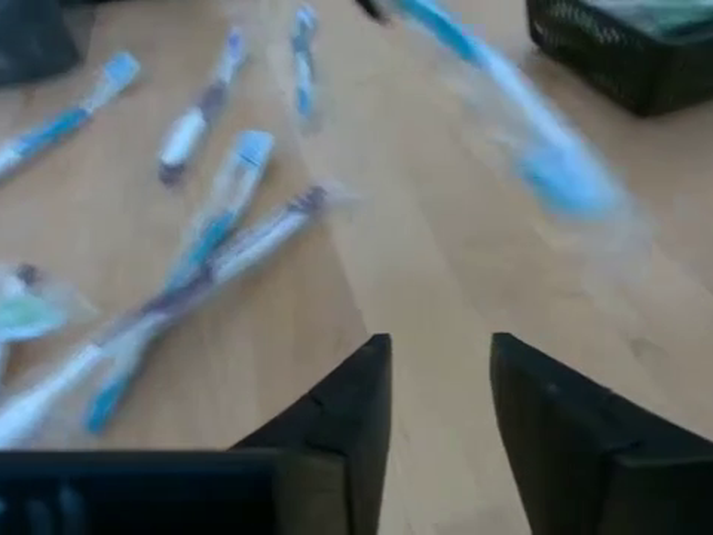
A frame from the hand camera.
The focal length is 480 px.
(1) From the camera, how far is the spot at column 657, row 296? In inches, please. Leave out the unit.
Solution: 7
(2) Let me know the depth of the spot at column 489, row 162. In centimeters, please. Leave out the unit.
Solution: 27
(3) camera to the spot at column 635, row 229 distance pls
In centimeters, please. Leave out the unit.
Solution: 22
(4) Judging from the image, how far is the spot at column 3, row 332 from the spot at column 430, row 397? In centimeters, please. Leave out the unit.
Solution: 17
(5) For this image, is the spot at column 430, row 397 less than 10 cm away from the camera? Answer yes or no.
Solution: No.
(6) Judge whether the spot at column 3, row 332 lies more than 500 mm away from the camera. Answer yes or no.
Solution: No.
